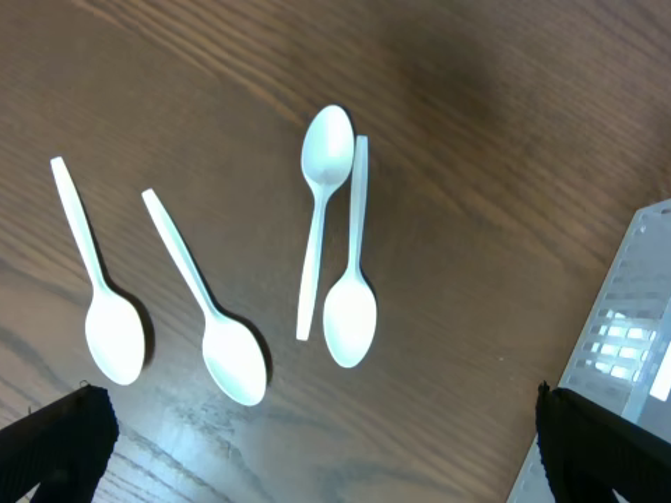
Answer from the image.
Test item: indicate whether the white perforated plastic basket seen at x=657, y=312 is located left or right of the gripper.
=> Right.
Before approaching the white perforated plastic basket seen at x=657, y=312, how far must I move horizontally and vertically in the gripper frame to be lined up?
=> 20.2 centimetres to the right and 7.8 centimetres down.
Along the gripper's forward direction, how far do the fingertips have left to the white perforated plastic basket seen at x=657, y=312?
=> 15.5 centimetres.
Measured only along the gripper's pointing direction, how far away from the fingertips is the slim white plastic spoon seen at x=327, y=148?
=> 25.6 centimetres.
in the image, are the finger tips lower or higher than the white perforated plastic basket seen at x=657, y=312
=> Lower.
